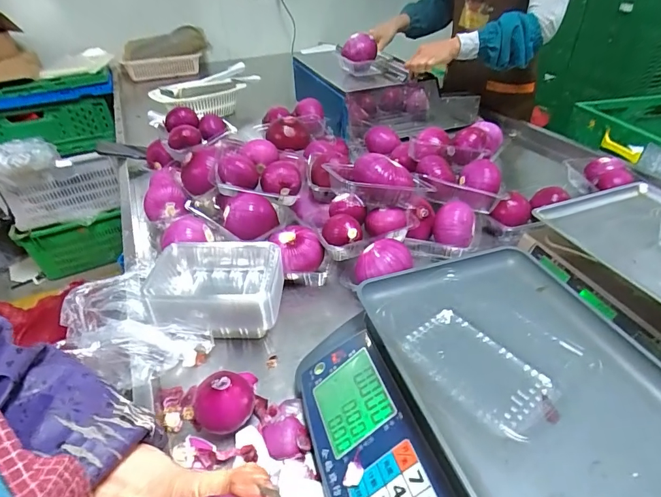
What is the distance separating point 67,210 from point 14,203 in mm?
179

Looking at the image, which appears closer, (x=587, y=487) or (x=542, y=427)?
(x=587, y=487)

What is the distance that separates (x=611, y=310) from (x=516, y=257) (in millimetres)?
148

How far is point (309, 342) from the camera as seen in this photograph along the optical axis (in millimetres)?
588

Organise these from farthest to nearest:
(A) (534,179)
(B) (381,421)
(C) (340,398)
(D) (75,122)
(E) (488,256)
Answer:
1. (D) (75,122)
2. (A) (534,179)
3. (E) (488,256)
4. (C) (340,398)
5. (B) (381,421)

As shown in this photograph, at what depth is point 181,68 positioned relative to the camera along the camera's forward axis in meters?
1.670

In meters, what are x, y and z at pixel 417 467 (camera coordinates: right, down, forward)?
(0.079, 0.199, 0.363)

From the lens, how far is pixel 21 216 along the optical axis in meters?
1.628

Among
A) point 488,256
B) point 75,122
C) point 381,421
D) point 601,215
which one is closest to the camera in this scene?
point 381,421

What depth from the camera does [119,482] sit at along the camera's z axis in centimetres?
25.4

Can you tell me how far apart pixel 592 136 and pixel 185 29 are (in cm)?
162.9

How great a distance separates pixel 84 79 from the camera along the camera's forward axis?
1.503m

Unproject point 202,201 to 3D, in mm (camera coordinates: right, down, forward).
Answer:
(-267, -98, 831)

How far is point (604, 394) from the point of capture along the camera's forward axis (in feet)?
1.251

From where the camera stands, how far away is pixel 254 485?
19.3cm

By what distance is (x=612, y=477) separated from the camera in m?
0.324

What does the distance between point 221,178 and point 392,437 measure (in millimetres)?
500

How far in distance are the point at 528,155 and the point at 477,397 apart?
81.3 cm

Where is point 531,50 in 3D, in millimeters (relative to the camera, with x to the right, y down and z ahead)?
(542, -535, 1079)

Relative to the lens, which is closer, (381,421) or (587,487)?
(587,487)

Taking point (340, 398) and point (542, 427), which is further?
point (340, 398)

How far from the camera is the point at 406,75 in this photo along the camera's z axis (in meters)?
1.138

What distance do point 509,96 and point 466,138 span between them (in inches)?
17.24
